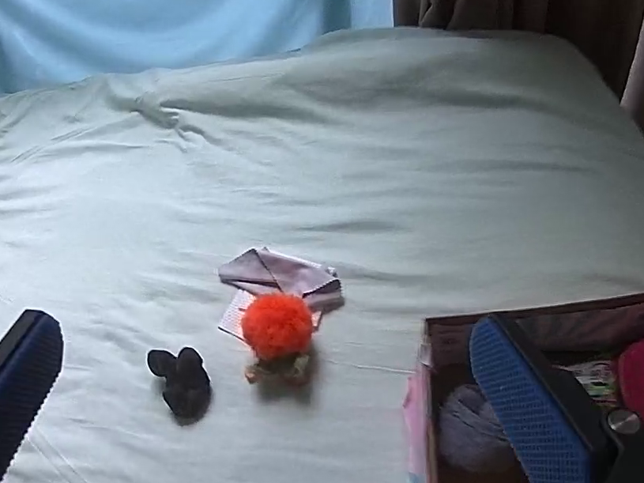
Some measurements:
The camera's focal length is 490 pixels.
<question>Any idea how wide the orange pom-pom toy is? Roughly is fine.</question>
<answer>3 inches</answer>
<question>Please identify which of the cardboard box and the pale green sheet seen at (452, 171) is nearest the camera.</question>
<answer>the cardboard box</answer>
